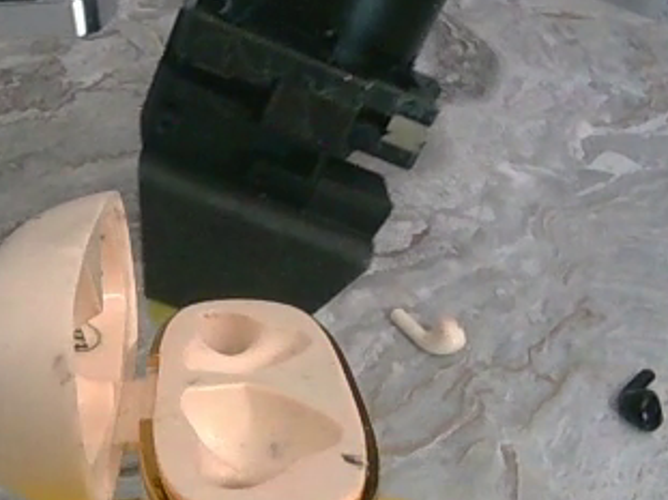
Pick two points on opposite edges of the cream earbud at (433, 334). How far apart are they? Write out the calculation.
Actual span ≈ 2.8 cm
Opposite edges: (395, 327), (465, 341)
Span in pixels = √((465 - 395)² + (341 - 327)²) = 71 px
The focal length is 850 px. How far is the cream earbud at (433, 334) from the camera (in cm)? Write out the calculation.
Depth = focal length · actual span / span in pixels = 850 · 2.8 / 71 = 33.5 cm
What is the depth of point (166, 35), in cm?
48.8
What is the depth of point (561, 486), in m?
0.302
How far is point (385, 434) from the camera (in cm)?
30.5
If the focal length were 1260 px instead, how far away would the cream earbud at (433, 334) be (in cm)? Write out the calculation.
Depth = focal length · actual span / span in pixels = 1260 · 2.8 / 71 = 49.7 cm
